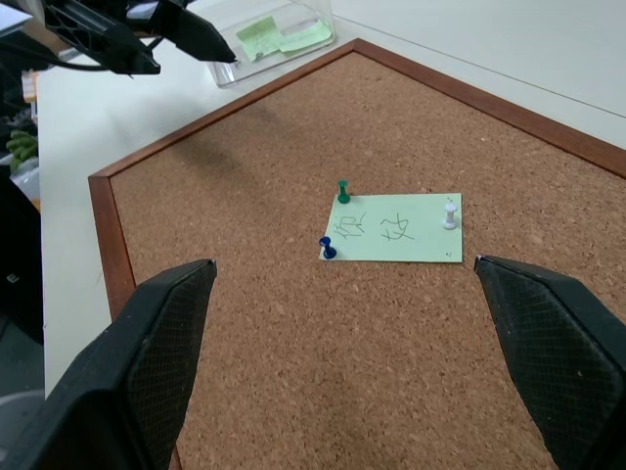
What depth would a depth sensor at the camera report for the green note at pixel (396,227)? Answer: 21.9 cm.
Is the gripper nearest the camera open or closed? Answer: The gripper is open.
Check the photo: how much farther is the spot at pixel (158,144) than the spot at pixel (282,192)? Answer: 8.8 cm.
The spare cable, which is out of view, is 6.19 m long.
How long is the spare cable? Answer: The spare cable is 6.19 m long.
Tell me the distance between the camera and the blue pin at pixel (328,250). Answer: 21.5 cm.
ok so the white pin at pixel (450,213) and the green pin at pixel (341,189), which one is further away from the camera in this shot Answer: The green pin.
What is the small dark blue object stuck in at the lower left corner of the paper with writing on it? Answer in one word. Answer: Pushpin
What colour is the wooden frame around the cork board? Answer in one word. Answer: Brown
